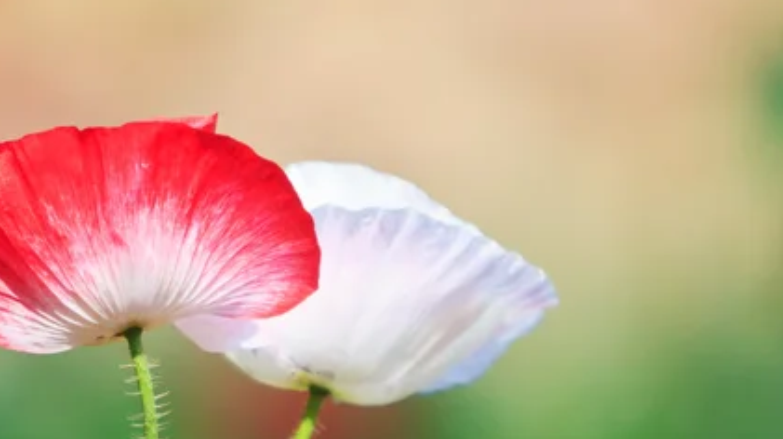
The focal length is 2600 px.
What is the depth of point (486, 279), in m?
0.439
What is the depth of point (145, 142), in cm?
40.1
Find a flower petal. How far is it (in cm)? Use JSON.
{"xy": [119, 237], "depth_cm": 41.0}
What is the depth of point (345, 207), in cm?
44.1
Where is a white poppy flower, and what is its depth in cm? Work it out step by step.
Pixel: (387, 296)
Endpoints: (183, 330), (544, 274)
Span in pixels = sqrt((544 - 183)^2 + (330 - 274)^2) = 365 px
True span ≈ 6.2 cm
Depth = focal length * true span / span in pixels = 2600 * 6.2 / 365 = 44.2 cm
